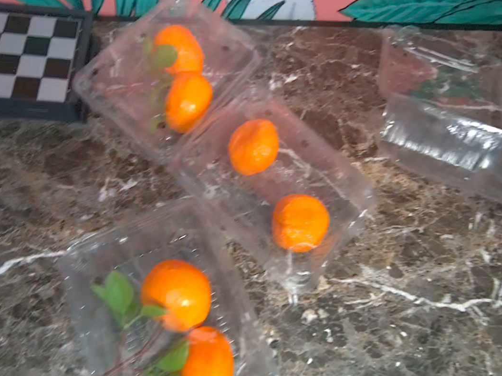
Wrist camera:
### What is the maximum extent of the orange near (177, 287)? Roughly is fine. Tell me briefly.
6 cm, roughly.

